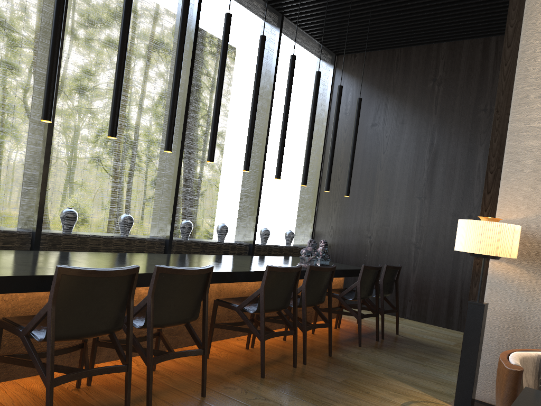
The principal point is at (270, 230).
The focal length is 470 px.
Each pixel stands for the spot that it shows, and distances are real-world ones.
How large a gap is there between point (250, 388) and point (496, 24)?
5435 mm

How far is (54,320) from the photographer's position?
2171mm

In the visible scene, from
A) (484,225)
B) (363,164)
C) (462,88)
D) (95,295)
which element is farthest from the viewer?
(363,164)

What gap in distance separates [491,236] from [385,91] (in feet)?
15.5

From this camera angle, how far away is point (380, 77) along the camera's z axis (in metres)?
7.11

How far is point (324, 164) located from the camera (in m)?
7.62

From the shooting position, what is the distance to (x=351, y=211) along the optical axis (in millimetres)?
7276

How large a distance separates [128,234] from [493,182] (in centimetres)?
345

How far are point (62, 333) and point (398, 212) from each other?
5.45 m

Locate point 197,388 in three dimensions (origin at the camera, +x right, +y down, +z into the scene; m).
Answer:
(-0.48, 1.03, 3.07)

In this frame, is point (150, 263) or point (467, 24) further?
point (467, 24)

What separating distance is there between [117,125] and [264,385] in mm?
2071

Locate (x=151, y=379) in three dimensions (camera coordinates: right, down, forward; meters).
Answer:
(-0.66, 0.83, 2.61)

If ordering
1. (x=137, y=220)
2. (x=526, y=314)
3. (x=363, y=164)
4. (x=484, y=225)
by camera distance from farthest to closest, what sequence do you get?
1. (x=363, y=164)
2. (x=137, y=220)
3. (x=526, y=314)
4. (x=484, y=225)

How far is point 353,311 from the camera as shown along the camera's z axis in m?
4.78

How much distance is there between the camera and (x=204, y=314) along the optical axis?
297cm

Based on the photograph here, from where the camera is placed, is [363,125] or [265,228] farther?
[363,125]

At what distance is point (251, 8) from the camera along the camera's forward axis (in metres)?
5.96

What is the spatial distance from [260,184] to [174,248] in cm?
164

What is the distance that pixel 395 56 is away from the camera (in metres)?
6.99

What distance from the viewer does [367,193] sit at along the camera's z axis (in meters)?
7.13

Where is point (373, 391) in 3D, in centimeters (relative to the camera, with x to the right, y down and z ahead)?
(76, 118, 345)

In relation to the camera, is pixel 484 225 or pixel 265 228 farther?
pixel 265 228
